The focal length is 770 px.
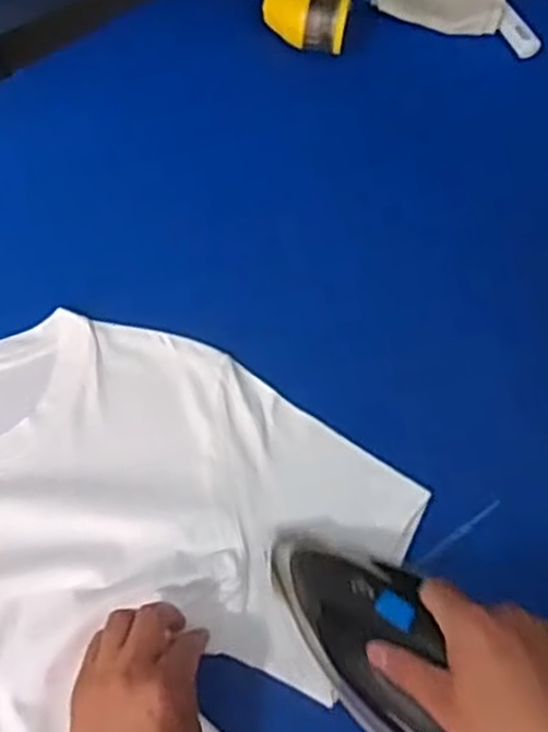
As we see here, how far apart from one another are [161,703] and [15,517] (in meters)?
0.209

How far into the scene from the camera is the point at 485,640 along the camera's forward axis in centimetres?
48.3

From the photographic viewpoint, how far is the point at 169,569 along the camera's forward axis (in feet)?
2.094

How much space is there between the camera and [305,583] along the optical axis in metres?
0.608

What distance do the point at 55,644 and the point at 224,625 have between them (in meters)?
0.131

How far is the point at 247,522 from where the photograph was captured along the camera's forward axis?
0.655m

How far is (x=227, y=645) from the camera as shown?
624 millimetres

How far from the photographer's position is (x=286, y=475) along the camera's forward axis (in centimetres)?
67.6

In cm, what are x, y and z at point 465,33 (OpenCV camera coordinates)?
(20.6, -36.3, 83.0)

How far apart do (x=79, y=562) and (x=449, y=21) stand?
66.4 centimetres

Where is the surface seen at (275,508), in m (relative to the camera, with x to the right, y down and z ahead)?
(-0.002, 0.114, 0.667)

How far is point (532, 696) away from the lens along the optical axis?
46.5 centimetres

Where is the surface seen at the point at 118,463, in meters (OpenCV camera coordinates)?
(-0.135, 0.081, 0.668)

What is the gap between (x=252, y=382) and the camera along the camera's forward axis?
688 millimetres

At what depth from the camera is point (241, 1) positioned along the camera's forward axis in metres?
0.787
